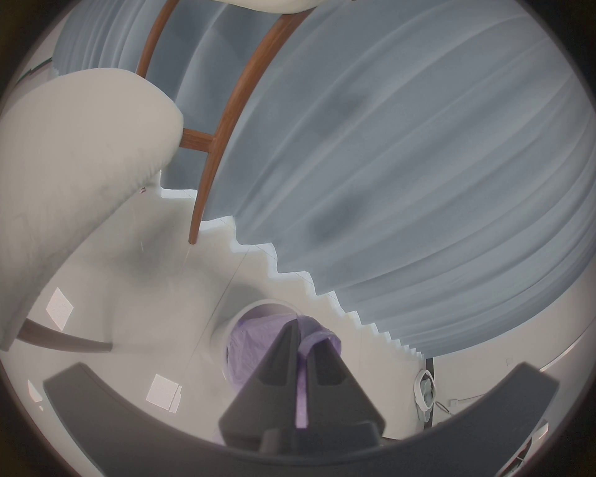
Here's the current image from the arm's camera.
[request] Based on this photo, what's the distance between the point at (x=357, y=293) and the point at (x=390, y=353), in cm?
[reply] ~73.1 centimetres
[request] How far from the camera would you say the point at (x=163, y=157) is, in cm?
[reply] ~13.5 centimetres
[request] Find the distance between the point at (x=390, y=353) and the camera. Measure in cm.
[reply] ~92.5 centimetres
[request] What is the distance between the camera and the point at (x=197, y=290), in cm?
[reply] ~44.4 centimetres
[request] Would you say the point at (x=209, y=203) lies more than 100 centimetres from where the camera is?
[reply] no
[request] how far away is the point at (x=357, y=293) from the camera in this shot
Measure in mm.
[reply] ~728 millimetres
